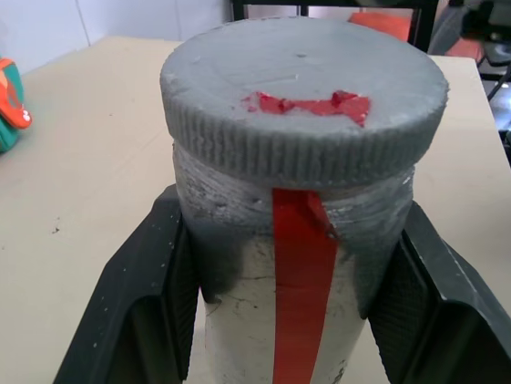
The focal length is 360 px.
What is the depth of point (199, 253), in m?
0.07
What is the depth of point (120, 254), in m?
0.06
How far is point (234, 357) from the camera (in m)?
0.08
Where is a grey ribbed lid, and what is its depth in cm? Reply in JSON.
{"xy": [286, 57], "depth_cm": 6.6}
